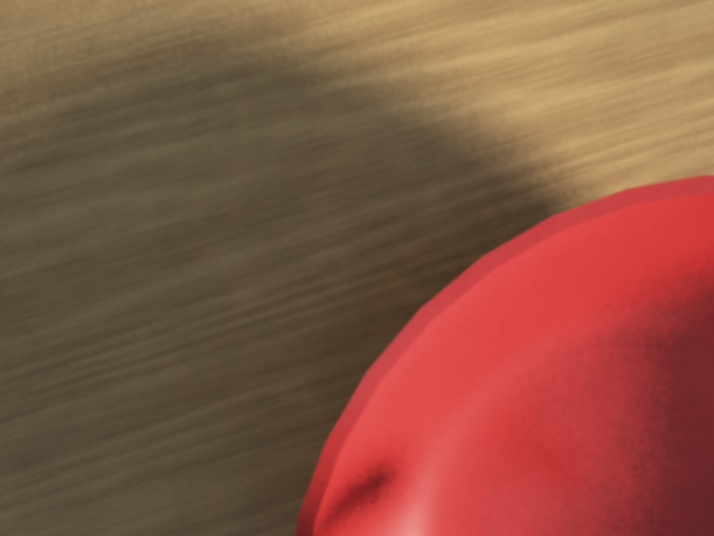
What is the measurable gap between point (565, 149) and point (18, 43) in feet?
0.39

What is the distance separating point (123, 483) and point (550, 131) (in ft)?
0.41

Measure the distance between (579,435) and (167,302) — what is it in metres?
0.10

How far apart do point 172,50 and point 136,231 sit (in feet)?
0.13

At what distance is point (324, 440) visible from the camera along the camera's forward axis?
0.15 m

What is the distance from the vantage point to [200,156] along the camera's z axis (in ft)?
0.46

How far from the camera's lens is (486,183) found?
14.9cm

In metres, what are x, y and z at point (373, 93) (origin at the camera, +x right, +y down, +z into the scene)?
(0.004, -0.038, 0.144)

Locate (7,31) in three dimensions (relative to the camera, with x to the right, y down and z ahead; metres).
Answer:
(-0.072, -0.048, 0.135)

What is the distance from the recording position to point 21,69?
13.6 cm

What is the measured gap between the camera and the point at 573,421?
0.496ft

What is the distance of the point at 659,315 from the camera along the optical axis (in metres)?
0.15

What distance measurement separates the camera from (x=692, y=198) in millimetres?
115

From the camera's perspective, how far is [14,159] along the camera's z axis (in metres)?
0.14
